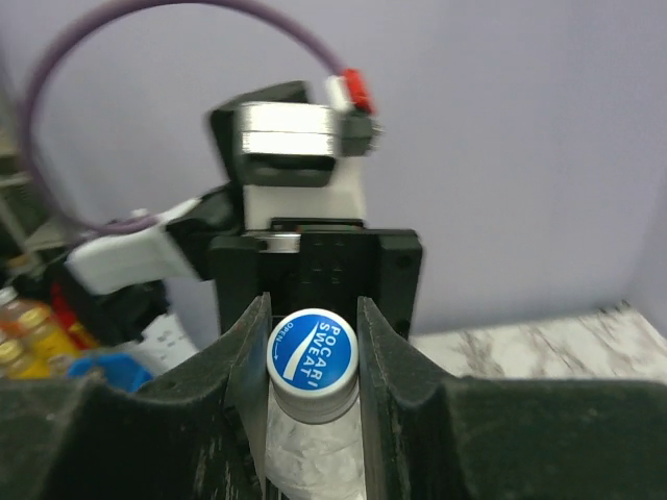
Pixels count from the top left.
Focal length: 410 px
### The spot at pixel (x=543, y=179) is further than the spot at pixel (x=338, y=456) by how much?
Approximately 55.4 cm

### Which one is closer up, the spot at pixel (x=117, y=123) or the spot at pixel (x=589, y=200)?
The spot at pixel (x=117, y=123)

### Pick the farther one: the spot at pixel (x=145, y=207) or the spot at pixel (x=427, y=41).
The spot at pixel (x=145, y=207)

